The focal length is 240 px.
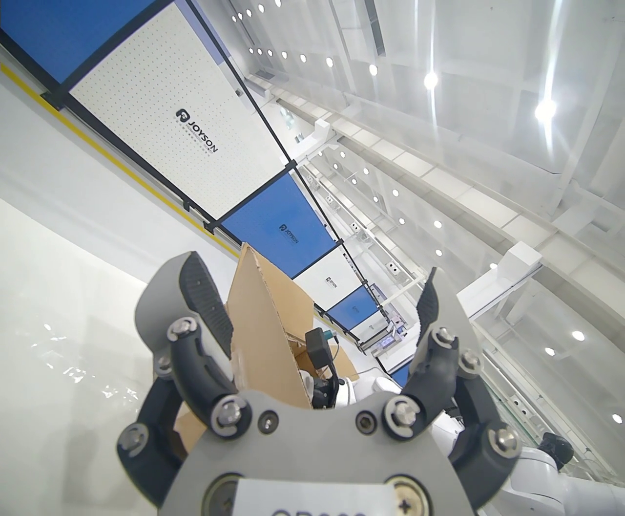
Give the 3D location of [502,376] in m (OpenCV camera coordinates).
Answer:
(5.791, 3.725, 7.019)

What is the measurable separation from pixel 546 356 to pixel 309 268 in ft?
26.272

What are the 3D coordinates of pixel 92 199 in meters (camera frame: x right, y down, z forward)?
(-1.305, -0.341, 1.266)

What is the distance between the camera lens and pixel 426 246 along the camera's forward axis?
7.970m

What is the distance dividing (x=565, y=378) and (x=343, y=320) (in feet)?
23.373

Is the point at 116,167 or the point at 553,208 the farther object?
the point at 553,208

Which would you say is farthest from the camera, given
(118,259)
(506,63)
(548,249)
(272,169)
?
(548,249)

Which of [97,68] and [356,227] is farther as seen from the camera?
[356,227]

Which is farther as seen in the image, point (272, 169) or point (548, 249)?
point (548, 249)

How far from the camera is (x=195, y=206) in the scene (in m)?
2.298

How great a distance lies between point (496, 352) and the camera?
7280mm

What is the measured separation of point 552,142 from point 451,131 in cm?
224.8

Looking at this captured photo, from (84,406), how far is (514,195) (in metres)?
7.482

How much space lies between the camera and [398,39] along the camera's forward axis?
17.479ft

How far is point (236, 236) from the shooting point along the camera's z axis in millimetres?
2714

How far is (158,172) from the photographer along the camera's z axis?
1956 millimetres

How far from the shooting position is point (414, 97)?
6093mm

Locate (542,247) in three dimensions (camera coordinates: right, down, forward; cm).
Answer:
(496.3, -23.1, 492.0)

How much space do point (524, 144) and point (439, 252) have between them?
382.9 centimetres

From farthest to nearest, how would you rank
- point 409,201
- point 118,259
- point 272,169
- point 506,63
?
point 409,201, point 506,63, point 272,169, point 118,259

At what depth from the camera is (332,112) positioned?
830.8 centimetres

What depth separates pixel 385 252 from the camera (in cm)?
814.4

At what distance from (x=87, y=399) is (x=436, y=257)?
28.366 ft
